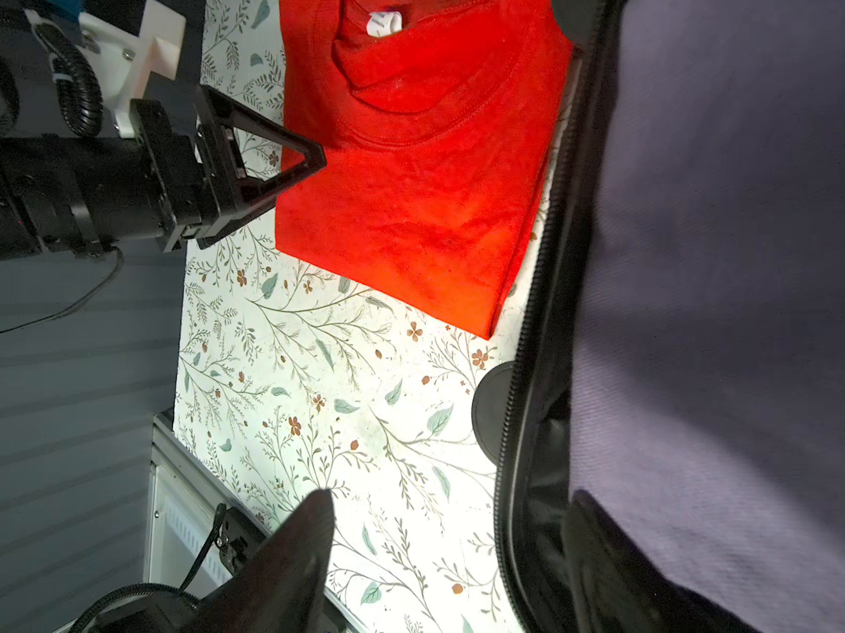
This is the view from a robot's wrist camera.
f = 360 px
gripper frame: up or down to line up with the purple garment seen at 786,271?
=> Up.
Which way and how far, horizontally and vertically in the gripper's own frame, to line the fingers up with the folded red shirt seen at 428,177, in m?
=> Left by 0.013 meters, up by 0.051 meters.
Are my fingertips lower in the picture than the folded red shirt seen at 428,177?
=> Yes.
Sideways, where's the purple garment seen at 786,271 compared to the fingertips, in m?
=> Right by 0.101 meters.
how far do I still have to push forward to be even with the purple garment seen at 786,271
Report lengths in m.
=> 0.036 meters.
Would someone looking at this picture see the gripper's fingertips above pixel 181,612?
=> Yes.
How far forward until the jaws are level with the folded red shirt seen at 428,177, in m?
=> 0.198 meters.
